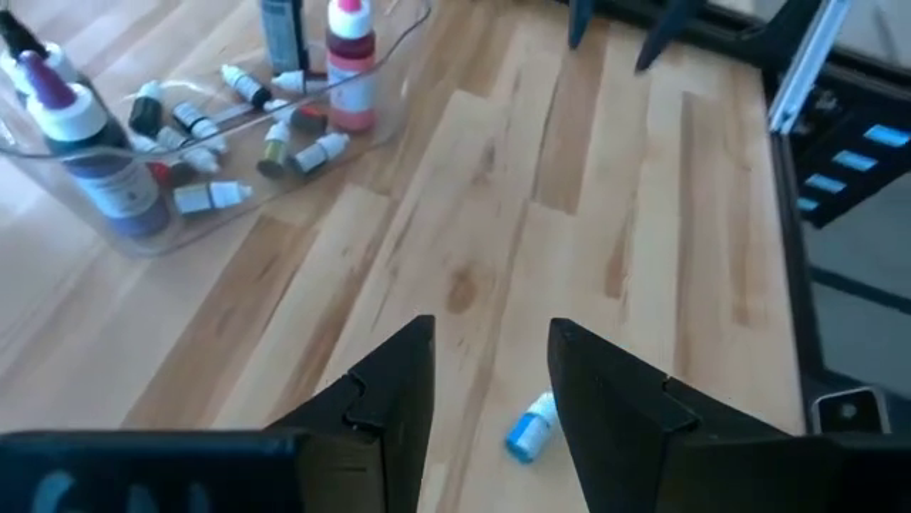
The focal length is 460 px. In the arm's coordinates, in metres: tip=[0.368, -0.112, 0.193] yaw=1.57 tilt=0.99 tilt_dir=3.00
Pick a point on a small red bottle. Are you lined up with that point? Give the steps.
Small red bottle: at (352, 37)
Going straight down, the gripper lands at: (409, 484)
Gap right in the image ≈ -0.068 m
Gap up in the image ≈ 0.257 m
Image right, in the arm's axes = (cos(yaw), sin(yaw)) = (cos(1.57), sin(1.57)) = (0.001, 1.000)
Image up, in the arm's axes = (-sin(yaw), cos(yaw)) = (-1.000, 0.001)
Move = gap right * image right + gap up * image up = -0.068 * (0.001, 1.000) + 0.257 * (-1.000, 0.001) = (-0.257, -0.068) m
New position = tip + move = (0.368, -0.112) + (-0.257, -0.068) = (0.111, -0.180) m
Length of the move = sqrt((-0.257)^2 + (-0.068)^2) = 0.266 m
Lined up (within 0.02 m)? 0.266 >= 0.02, so no
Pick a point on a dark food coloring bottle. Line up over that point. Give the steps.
Dark food coloring bottle: at (111, 177)
Going straight down, the gripper lands at: (409, 484)
Gap right in the image ≈ -0.186 m
Gap up in the image ≈ 0.141 m
Image right, in the arm's axes = (cos(yaw), sin(yaw)) = (cos(1.57), sin(1.57)) = (0.001, 1.000)
Image up, in the arm's axes = (-sin(yaw), cos(yaw)) = (-1.000, 0.001)
Move = gap right * image right + gap up * image up = -0.186 * (0.001, 1.000) + 0.141 * (-1.000, 0.001) = (-0.141, -0.186) m
New position = tip + move = (0.368, -0.112) + (-0.141, -0.186) = (0.227, -0.298) m
Length of the move = sqrt((-0.141)^2 + (-0.186)^2) = 0.233 m
Lined up to begin with (within 0.02 m)? 0.233 >= 0.02, so no
